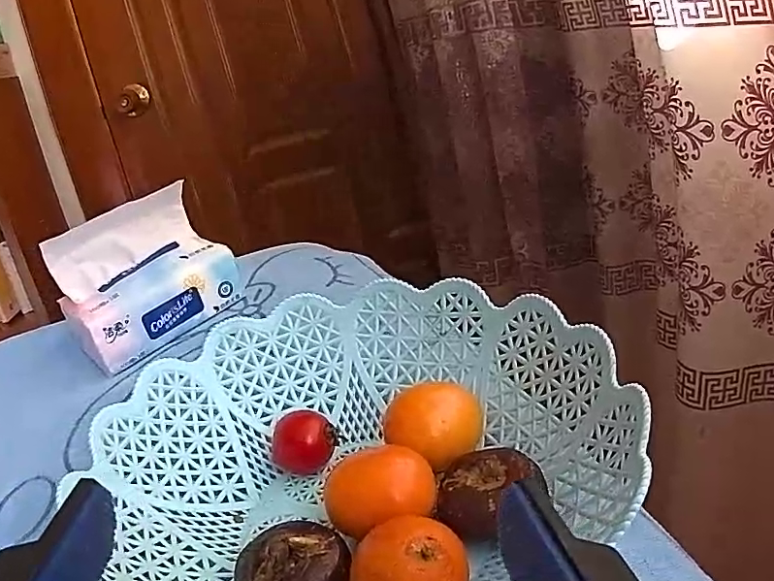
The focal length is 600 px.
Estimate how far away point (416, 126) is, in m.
1.032
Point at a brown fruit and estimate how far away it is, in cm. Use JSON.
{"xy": [471, 485], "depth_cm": 20.2}
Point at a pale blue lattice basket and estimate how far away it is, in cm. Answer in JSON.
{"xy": [180, 455], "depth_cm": 26.2}
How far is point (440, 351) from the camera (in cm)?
27.9
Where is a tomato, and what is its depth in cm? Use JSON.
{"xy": [305, 437], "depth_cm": 25.6}
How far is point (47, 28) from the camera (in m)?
1.128
